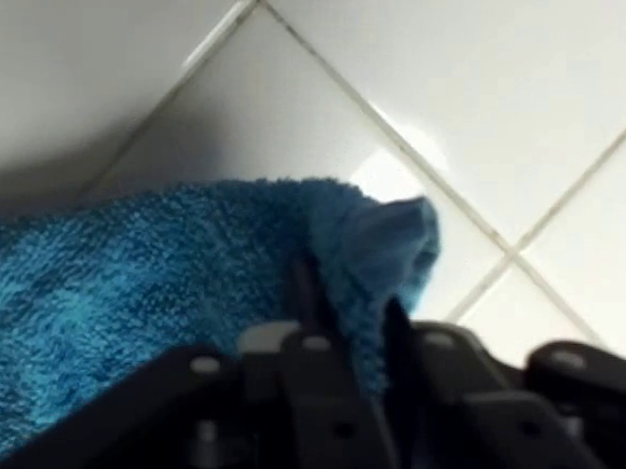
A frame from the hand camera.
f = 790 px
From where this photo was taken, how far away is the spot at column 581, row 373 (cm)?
Approximately 12.4 centimetres.

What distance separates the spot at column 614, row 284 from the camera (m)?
Approximately 0.273 metres.

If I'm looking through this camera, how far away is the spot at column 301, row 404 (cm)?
Depth: 10.5 centimetres.

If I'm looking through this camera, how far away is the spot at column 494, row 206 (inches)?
Roughly 9.9 inches.

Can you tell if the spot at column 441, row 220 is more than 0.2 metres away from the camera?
Yes.

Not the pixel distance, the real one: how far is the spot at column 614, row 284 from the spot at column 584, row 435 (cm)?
16.0 centimetres or so.

